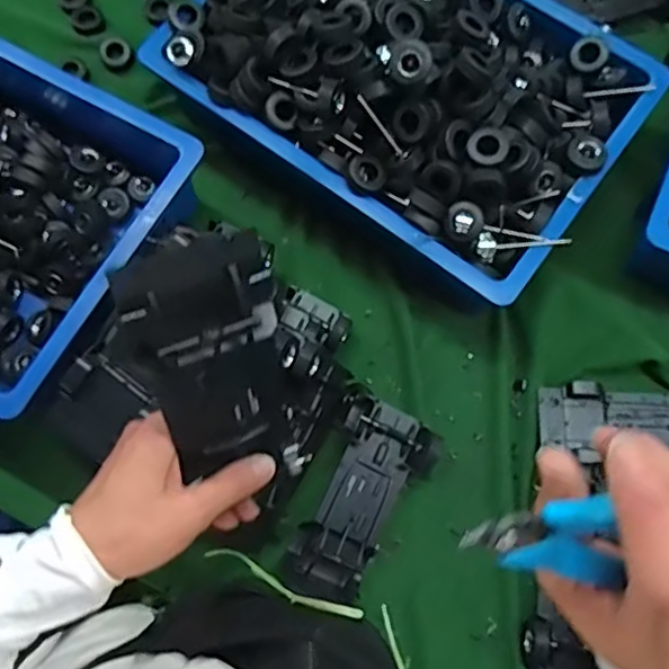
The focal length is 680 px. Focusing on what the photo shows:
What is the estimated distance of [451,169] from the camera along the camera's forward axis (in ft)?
2.095

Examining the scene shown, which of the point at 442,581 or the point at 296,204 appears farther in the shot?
the point at 296,204

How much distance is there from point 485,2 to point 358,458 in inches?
19.34

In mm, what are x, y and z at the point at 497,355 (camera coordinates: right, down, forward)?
(173, 22, 726)

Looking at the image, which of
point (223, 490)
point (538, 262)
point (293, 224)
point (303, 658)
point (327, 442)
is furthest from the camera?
point (293, 224)

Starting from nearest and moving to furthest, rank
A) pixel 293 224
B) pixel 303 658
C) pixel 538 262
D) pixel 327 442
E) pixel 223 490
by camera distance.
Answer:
pixel 223 490 < pixel 303 658 < pixel 538 262 < pixel 327 442 < pixel 293 224

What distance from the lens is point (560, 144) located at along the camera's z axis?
2.220ft

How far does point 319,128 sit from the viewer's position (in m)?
0.659

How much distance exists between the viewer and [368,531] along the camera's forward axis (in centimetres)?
65.0

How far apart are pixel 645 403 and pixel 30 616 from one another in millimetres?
584

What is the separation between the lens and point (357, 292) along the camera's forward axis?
0.753 meters

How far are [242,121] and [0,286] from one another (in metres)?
0.313

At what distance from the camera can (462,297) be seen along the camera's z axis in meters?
0.759

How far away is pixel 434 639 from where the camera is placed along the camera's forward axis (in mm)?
650

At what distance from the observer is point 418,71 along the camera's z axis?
0.615 meters

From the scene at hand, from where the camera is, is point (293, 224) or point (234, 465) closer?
point (234, 465)

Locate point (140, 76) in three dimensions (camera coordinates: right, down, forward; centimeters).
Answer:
(-23.4, -31.2, 82.4)

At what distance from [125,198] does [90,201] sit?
37 millimetres

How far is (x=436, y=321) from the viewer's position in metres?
0.745

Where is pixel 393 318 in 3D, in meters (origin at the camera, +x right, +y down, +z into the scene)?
(0.065, -0.018, 0.745)

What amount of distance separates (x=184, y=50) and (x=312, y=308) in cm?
28.6

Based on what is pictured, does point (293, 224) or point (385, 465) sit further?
point (293, 224)

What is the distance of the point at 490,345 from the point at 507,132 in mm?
220
